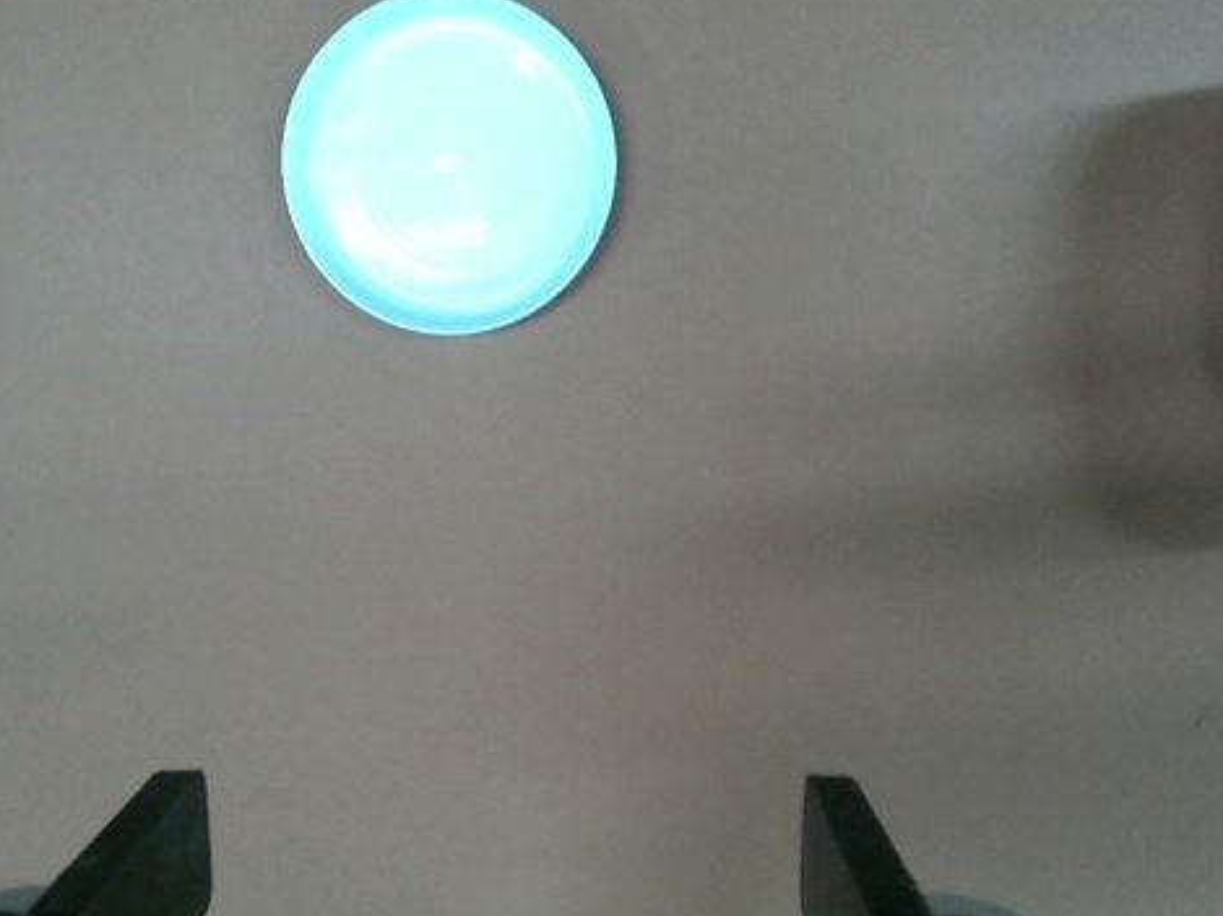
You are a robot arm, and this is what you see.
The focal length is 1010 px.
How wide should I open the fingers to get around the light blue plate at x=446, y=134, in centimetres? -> about 18.5 cm
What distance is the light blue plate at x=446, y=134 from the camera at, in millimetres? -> about 561 mm
